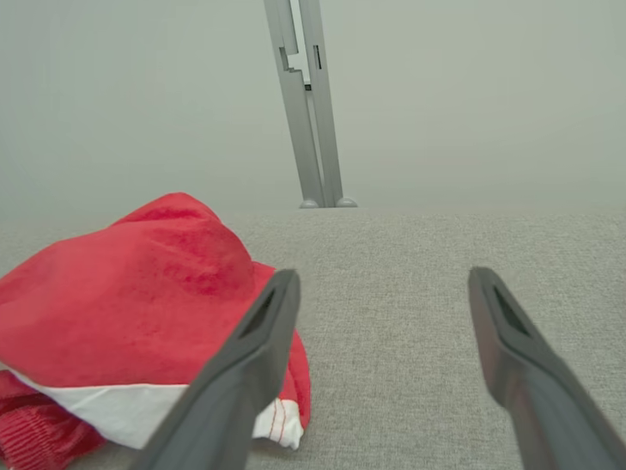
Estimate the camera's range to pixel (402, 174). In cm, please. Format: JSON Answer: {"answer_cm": 74.8}
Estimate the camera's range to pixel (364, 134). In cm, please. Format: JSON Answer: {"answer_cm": 72.9}
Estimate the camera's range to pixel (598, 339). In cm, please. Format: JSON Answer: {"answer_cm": 24.5}
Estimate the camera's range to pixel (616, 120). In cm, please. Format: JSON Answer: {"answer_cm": 61.7}
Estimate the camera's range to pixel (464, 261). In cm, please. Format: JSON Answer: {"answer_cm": 33.7}
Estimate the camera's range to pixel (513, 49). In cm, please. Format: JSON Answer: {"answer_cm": 60.7}
